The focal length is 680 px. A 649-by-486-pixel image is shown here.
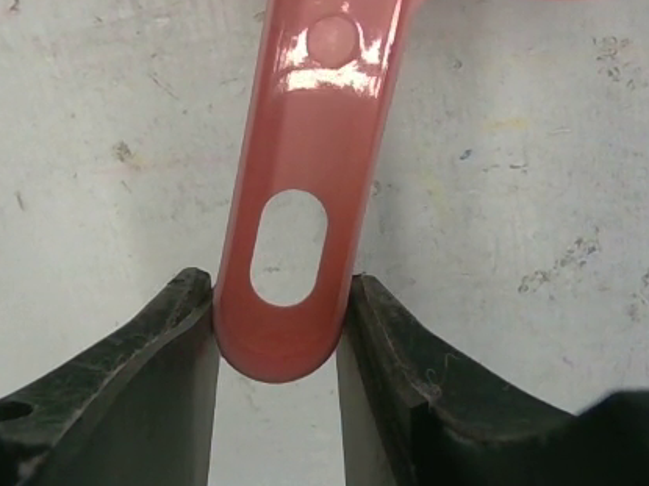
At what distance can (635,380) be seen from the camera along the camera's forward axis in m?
0.25

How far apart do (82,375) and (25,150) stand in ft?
0.52

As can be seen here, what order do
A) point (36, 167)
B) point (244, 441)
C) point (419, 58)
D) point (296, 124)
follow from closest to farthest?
point (296, 124), point (419, 58), point (36, 167), point (244, 441)

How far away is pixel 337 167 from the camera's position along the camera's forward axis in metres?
0.13

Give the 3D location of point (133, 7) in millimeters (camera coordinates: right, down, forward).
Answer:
(-58, -72, 200)

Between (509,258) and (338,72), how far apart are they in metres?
0.13

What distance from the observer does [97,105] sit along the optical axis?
8.42 inches

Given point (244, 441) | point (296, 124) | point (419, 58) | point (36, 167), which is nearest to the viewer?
point (296, 124)

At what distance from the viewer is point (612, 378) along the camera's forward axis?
0.25 metres

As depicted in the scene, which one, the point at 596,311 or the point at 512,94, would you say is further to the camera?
the point at 596,311

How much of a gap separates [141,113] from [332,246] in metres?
0.11

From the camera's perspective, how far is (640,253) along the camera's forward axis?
0.747ft

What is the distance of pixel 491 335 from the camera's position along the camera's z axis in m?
0.24

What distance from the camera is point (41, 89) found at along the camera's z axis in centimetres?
21.2

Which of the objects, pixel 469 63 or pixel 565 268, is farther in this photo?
pixel 565 268

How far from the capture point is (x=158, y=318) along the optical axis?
10.9cm

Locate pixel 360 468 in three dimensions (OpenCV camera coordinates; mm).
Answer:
(6, 39, 120)

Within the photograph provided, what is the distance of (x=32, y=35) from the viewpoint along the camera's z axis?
20.5 cm

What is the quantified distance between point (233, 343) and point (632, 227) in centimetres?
15.0

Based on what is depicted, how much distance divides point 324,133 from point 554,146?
0.11 metres

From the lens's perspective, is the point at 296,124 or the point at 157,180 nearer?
the point at 296,124

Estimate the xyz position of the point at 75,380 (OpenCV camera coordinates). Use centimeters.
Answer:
(-3.1, 1.7, 8.4)

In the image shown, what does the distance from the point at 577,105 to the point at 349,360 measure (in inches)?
4.78
